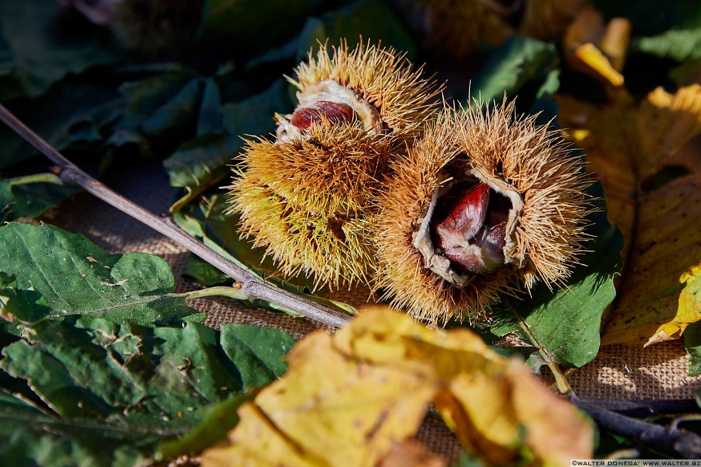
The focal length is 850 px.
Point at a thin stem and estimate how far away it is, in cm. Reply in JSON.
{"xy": [542, 351], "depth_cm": 23.8}
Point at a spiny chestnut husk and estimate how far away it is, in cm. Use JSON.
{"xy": [330, 163], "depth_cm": 23.2}
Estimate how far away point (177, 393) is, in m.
0.215
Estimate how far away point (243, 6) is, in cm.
31.4
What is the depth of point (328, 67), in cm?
25.6
